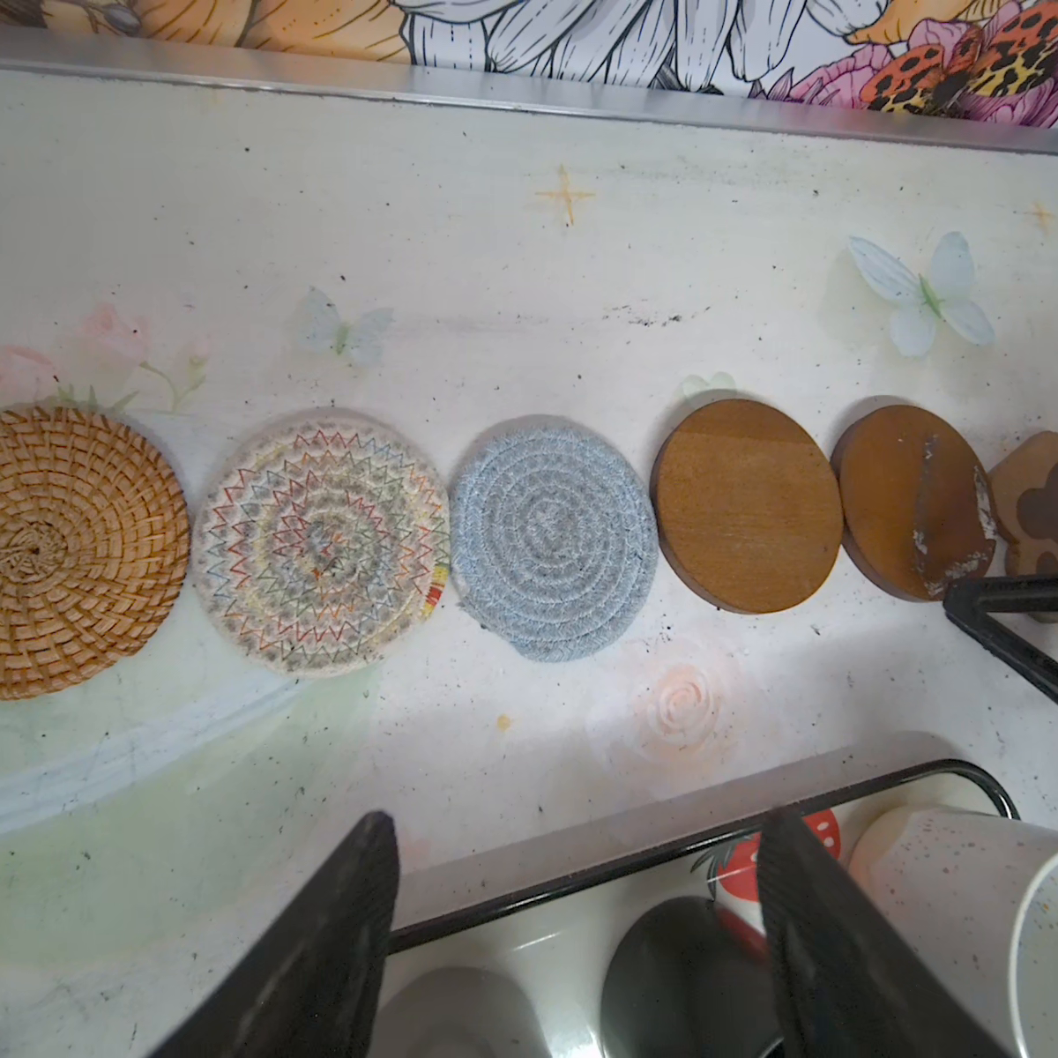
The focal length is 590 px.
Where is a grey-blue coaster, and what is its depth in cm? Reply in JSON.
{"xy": [553, 519], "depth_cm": 28.8}
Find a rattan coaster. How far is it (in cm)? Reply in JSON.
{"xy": [24, 538], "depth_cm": 23.1}
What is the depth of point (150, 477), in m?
0.247
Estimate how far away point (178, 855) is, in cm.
22.6
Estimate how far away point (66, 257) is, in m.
0.263
